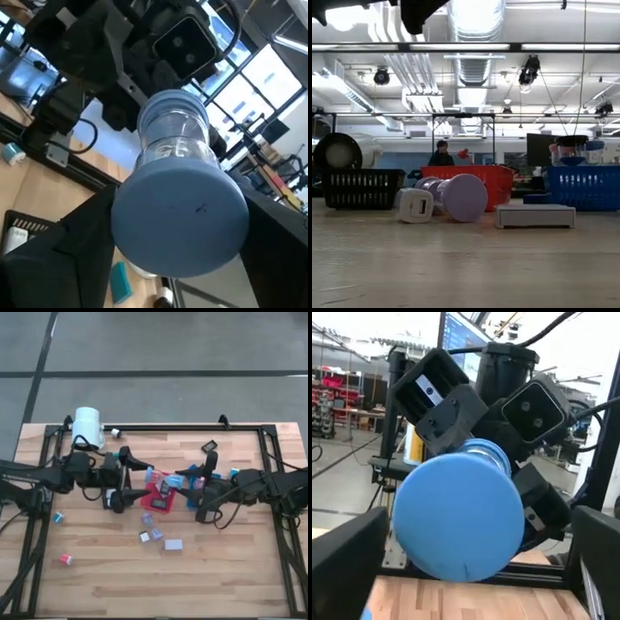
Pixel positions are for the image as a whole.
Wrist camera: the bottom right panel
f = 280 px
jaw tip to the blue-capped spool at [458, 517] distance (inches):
0.8
